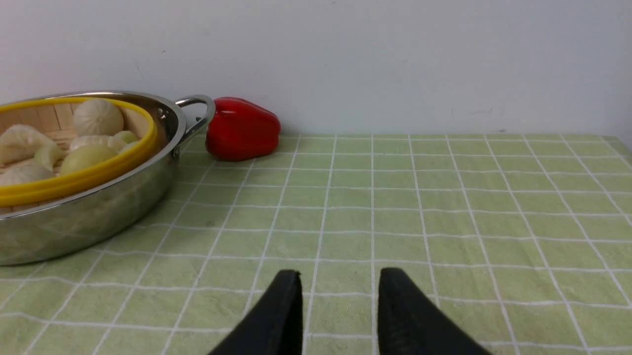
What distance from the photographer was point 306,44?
537 millimetres

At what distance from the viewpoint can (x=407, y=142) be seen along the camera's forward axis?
1.898 feet

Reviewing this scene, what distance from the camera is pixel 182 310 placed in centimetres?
34.2

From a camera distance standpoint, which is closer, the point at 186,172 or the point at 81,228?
the point at 81,228

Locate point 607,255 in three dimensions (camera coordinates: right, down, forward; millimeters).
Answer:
(234, 58, 373)

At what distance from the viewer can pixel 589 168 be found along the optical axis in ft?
1.638

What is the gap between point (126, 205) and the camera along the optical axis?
40.1 centimetres

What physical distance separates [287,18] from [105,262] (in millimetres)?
326

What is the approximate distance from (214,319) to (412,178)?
267 millimetres

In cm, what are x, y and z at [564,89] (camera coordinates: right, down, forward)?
(29.0, -11.7, 54.7)

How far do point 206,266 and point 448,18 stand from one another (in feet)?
1.225

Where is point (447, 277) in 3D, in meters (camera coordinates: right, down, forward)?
(0.097, 0.073, 0.359)

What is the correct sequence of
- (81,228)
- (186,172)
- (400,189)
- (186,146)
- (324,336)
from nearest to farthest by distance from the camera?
1. (324,336)
2. (81,228)
3. (400,189)
4. (186,172)
5. (186,146)

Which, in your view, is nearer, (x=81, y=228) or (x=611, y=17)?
(x=81, y=228)

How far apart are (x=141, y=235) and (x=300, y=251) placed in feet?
0.502

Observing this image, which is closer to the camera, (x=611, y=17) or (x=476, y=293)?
(x=476, y=293)

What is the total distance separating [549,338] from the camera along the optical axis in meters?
0.304

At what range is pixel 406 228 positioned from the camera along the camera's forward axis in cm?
41.8

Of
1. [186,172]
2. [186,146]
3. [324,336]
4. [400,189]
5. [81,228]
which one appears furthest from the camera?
[186,146]

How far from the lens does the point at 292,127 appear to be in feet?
1.985

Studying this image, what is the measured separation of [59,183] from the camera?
0.365 meters

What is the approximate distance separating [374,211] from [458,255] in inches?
3.80

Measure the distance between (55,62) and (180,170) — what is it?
0.221m
